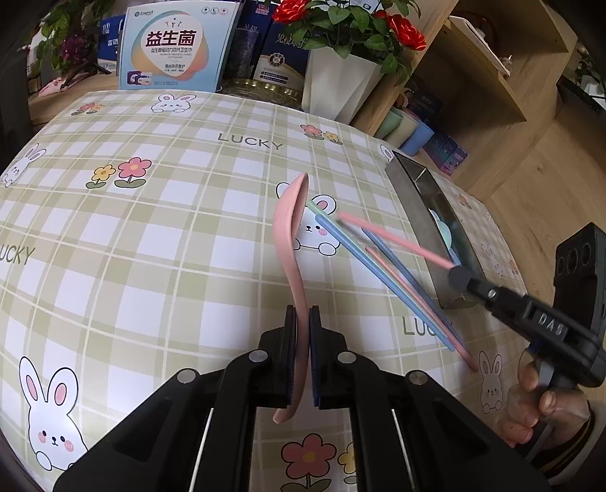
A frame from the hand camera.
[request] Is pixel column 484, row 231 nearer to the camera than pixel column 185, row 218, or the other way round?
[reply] pixel column 185, row 218
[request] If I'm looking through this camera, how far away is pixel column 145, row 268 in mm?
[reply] 154 mm
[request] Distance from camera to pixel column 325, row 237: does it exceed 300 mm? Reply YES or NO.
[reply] NO
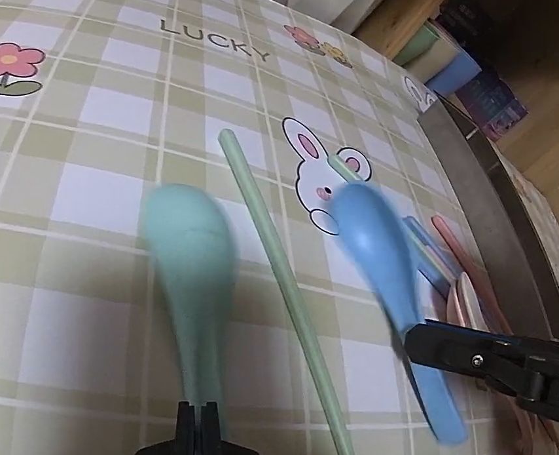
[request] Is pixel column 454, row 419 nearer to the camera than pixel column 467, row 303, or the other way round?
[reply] pixel column 454, row 419
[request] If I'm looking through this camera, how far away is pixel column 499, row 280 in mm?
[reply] 308 mm
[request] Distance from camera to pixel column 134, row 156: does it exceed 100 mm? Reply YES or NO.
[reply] YES
